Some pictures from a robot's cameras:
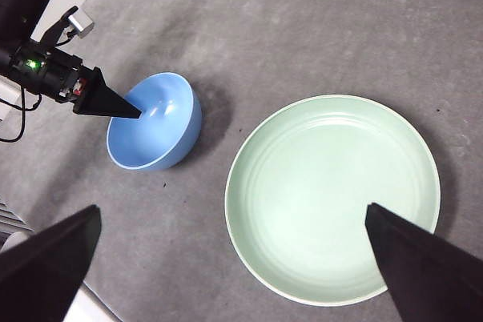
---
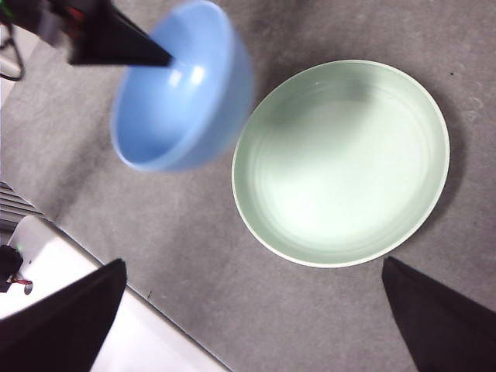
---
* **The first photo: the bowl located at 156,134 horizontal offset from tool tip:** left: 10.7cm
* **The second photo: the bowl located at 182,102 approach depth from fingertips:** 26.8cm
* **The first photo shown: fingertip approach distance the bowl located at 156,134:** 36.2cm
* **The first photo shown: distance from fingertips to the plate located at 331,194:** 25.1cm
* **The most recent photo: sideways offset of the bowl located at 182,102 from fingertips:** left: 7.5cm
